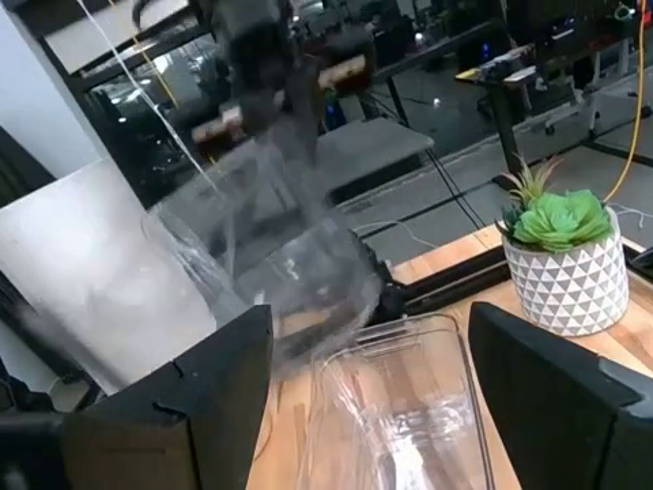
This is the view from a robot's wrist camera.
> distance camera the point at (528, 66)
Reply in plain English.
It's roughly 2322 mm from the lens.
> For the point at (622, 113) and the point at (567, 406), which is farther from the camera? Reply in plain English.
Probably the point at (622, 113).
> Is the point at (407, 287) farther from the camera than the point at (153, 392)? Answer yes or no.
Yes
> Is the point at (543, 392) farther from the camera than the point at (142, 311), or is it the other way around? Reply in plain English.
That would be the point at (142, 311).
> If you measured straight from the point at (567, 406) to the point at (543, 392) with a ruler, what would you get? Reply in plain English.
I'd say 6 mm.
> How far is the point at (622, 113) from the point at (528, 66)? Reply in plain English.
About 1502 mm apart.
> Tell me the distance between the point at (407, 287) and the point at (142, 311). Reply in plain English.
Close to 451 mm.
